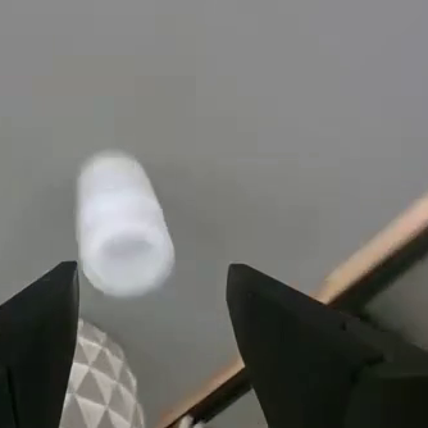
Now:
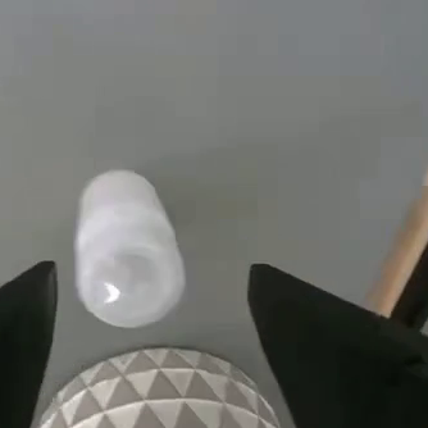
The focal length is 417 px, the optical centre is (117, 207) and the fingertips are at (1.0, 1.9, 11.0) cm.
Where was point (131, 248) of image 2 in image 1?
[137, 235]
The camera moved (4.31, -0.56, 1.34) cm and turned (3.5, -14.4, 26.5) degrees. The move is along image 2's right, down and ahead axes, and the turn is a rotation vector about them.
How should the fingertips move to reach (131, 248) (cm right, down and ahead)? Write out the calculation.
Same point in image 1: (137, 235)
Lens distortion: small
With the camera's turn undone = (137, 235) rotated by (-3.5, 14.4, -26.5) degrees = (259, 225)
Shift in x = 259 − 131 = 128 px
Pixels from centre = 259 − 117 = 142 px
Depth = (focal length × move right − pixels from centre × move ahead) / shift = (417 × 4.31 − 142 × 1.34) / 128 = (1797.27 − 190.28) / 128 = 1606.99 / 128 = 12.6 cm
Right of the camera = (x − centre x) × depth / focal length = (131 − 117) × 12.6 / 417 = 0.4 cm
Down from the camera = (y − centre y) × depth / focal length = (248 − 207) × 12.6 / 417 = 1.2 cm
Offset = (right, down, depth) − fingertips = (0.4, 1.2, 12.6) − (1.0, 1.9, 11.0) = (-0.6, -0.7, 1.6) cm
Between the fingers? no
